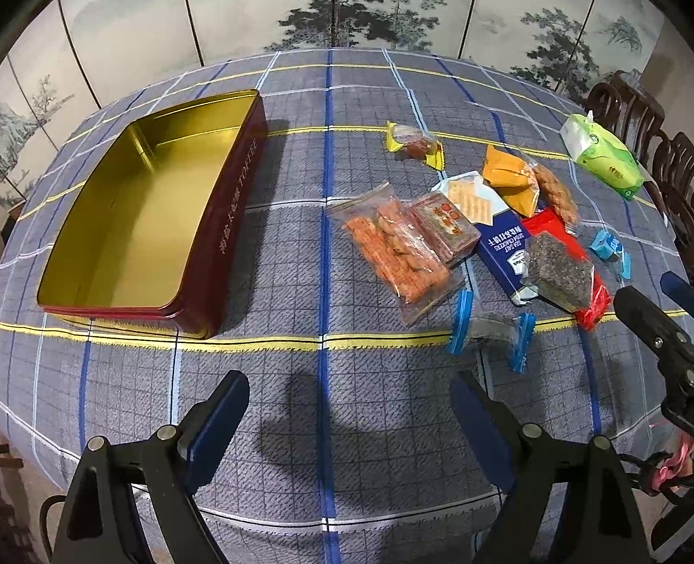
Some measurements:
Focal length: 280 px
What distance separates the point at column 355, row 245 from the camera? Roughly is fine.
roughly 19 centimeters
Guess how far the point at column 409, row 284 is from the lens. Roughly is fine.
roughly 17 centimeters
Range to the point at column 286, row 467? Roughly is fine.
roughly 13 centimeters
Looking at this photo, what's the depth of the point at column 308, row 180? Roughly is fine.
roughly 22 centimeters
